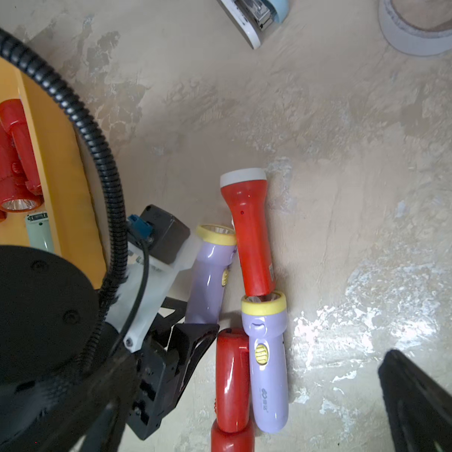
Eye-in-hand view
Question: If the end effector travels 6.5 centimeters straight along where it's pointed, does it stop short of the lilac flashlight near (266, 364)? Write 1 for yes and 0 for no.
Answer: 1

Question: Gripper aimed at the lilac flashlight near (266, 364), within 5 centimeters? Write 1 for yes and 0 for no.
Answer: 0

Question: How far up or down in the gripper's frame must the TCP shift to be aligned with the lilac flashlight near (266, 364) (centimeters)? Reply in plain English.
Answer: The TCP, moving up or down in the gripper frame to center on the lilac flashlight near (266, 364), needs to go 13.2 centimeters down.

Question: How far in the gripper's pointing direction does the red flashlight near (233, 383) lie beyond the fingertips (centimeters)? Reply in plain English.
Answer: The gripper's remaining advance to be level with the red flashlight near (233, 383) is 10.4 centimeters.

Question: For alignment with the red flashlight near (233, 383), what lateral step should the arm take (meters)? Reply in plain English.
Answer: The lateral move that lines the hand up with the red flashlight near (233, 383) is 0.028 meters to the left.

